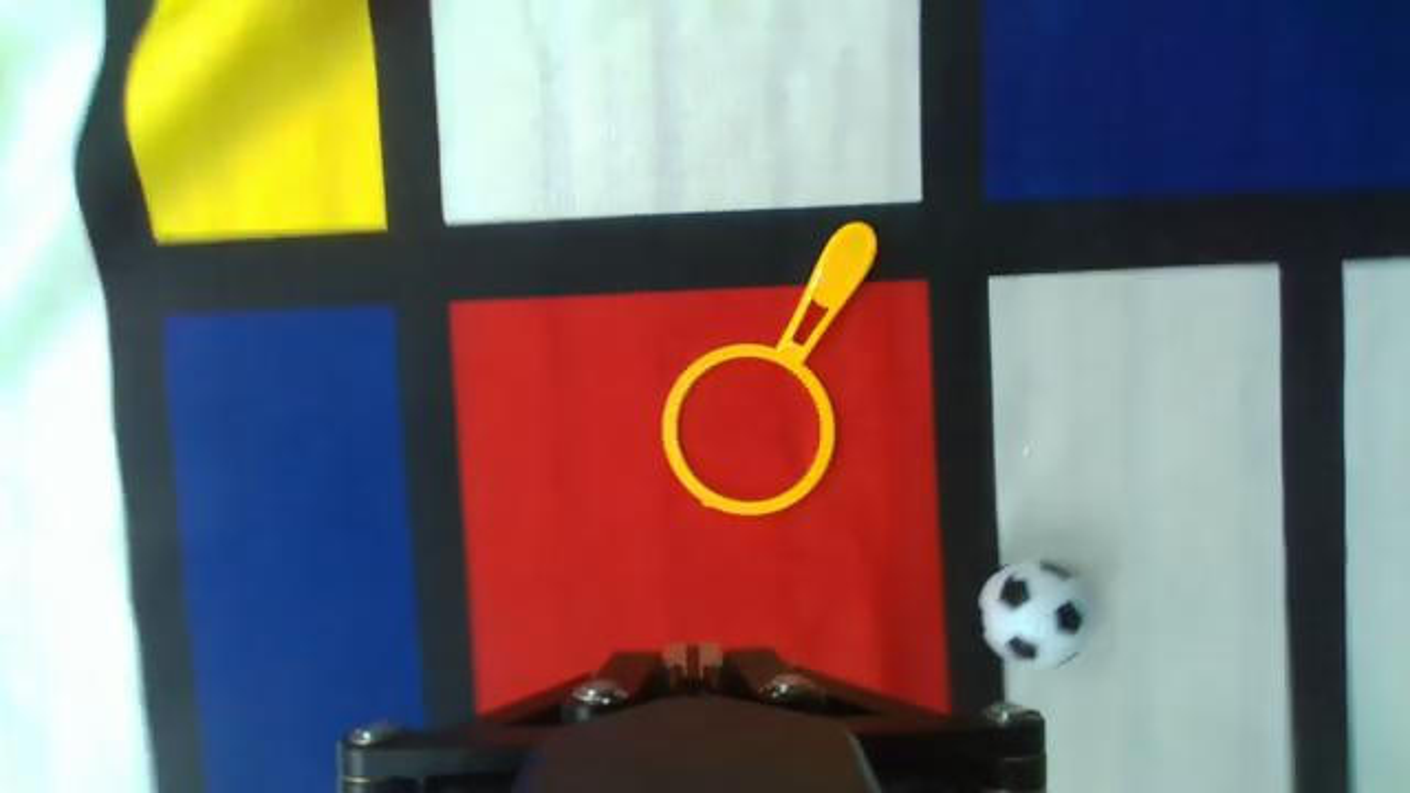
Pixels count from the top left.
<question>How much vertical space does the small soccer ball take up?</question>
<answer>19mm</answer>
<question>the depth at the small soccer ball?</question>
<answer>337mm</answer>
